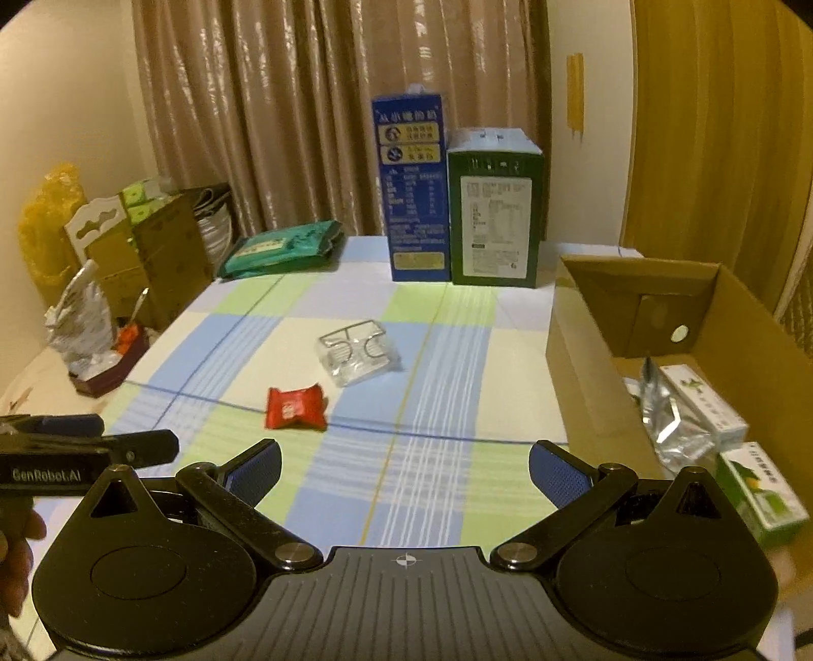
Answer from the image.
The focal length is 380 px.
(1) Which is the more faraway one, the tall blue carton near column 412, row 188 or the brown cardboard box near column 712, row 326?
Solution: the tall blue carton
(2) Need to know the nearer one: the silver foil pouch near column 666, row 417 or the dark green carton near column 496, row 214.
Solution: The silver foil pouch.
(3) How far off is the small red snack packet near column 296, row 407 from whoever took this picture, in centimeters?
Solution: It's about 35 centimeters away.
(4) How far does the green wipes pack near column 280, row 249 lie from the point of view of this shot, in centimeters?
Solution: Roughly 58 centimeters.
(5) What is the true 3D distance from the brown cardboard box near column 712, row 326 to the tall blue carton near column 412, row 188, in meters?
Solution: Close to 0.40 meters.
